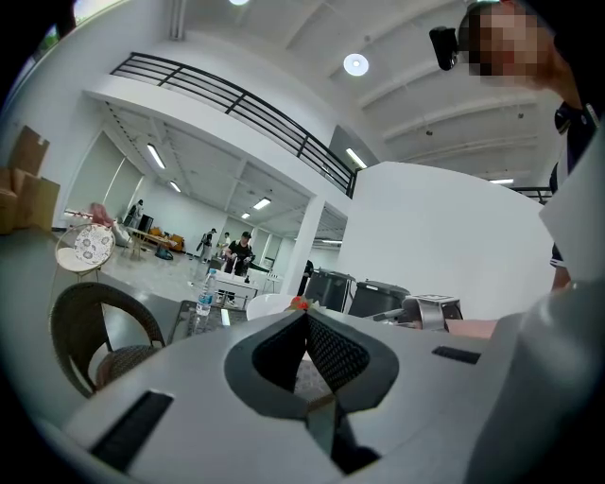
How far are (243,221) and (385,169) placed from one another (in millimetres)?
5112

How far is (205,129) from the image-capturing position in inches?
55.41

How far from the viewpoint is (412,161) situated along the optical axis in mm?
3750

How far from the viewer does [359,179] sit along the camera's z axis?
3.080 metres

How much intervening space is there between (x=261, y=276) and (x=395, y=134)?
6.025m

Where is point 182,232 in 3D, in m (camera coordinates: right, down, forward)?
(-4.582, -0.340, 4.470)

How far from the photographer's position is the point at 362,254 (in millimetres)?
2427

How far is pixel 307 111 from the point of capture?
8.487ft

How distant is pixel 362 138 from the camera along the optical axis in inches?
130.13

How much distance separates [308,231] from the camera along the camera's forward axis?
2439 mm

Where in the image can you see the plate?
(268,304)

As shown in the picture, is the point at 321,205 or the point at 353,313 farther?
the point at 321,205

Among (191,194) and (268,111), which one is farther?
(191,194)

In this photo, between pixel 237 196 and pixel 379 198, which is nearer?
pixel 379 198

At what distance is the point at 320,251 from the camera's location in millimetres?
6057

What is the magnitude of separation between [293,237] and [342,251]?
115.52 inches

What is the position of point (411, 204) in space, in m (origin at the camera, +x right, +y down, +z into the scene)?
(1.782, -0.603, 1.998)

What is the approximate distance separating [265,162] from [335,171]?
1.613 metres
